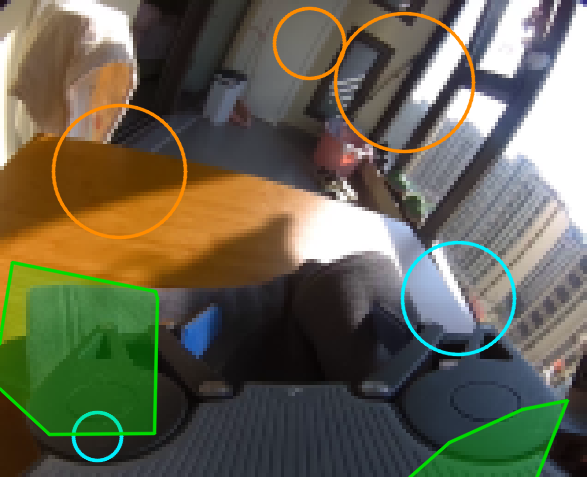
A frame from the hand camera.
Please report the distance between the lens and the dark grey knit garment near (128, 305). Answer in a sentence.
Judging by eye, the dark grey knit garment near (128, 305) is 5.2 inches from the camera.

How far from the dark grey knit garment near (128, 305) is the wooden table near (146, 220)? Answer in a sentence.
The distance separating the wooden table near (146, 220) and the dark grey knit garment near (128, 305) is roughly 3.8 inches.

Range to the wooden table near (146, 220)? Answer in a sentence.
The wooden table near (146, 220) has a depth from the camera of 8.1 inches.

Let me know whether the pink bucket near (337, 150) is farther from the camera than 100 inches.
no

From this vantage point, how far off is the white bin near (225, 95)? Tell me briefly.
The white bin near (225, 95) sits 65.3 inches from the camera.

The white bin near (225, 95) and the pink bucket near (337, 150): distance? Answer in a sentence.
The Euclidean distance from the white bin near (225, 95) to the pink bucket near (337, 150) measures 34.7 inches.

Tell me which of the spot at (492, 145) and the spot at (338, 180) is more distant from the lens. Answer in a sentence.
Of the spot at (492, 145) and the spot at (338, 180), the one sitting further away is the spot at (338, 180).

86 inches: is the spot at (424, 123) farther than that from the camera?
no

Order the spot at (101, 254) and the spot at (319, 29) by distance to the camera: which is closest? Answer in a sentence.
In the depth comparison of the spot at (101, 254) and the spot at (319, 29), the closer one is the spot at (101, 254).

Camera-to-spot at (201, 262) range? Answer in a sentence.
Measured from the camera, the spot at (201, 262) is 8.0 inches away.

